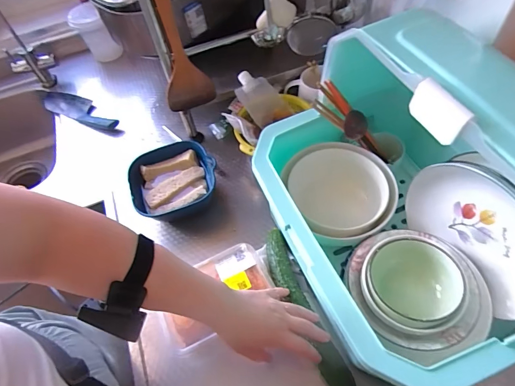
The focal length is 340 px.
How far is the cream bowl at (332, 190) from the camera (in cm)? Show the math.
Edges: (286, 189), (398, 189)
Actual size ≈ 17.7 cm
Size in pixels = 398 - 286 = 112 px
Depth = focal length * actual size / size in pixels = 340 * 17.7 / 112 = 53.7 cm
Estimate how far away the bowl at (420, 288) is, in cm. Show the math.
Edges: (361, 281), (466, 282)
Actual size ≈ 13.2 cm
Size in pixels = sqrt((466 - 361)^2 + (282 - 281)^2) = 105 px
Depth = focal length * actual size / size in pixels = 340 * 13.2 / 105 = 42.7 cm
